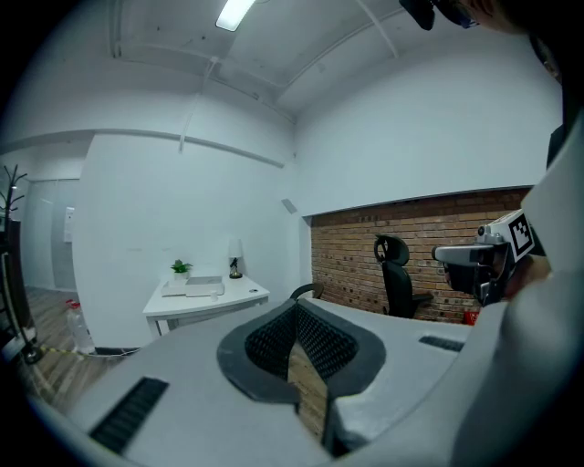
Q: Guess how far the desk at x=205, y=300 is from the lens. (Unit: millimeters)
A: 727mm
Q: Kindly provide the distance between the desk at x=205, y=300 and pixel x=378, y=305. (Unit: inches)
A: 58.3in
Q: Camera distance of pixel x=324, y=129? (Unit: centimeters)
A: 147.7cm
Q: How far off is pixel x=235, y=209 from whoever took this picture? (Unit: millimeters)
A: 1400mm
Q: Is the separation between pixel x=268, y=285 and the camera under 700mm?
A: nope
